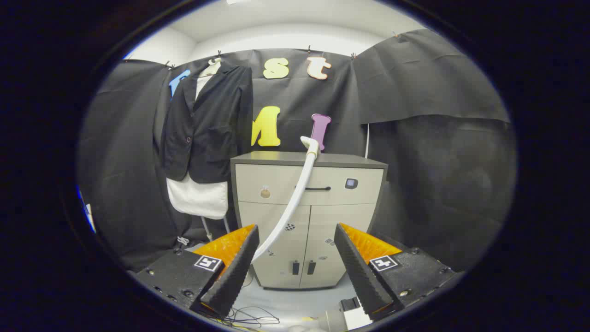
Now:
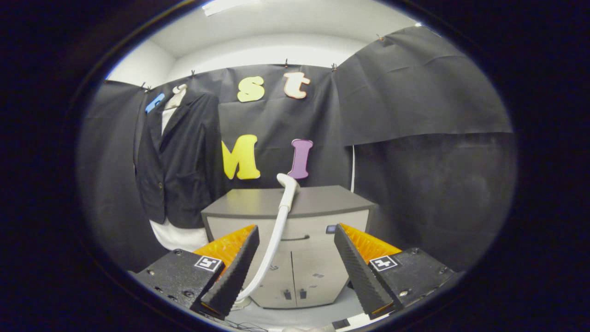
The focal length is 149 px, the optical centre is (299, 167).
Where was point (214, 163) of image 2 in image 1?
[243, 124]
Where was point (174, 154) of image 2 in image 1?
[207, 112]
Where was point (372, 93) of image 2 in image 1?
[387, 80]
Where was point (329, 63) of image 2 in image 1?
[349, 52]
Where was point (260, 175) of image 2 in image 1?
[280, 143]
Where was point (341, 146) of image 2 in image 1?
[357, 124]
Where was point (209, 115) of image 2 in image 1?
[245, 81]
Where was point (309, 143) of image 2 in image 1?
[328, 118]
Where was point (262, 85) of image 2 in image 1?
[286, 65]
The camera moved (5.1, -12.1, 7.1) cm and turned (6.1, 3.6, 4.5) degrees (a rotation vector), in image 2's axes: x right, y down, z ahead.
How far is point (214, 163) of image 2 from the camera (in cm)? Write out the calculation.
Same point in image 1: (243, 124)
Lens distortion: too large to triangulate
Estimated depth: about 53.8 cm
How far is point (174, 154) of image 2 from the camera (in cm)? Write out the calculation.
Same point in image 1: (207, 112)
Lens distortion: too large to triangulate
Estimated depth: about 41.8 cm
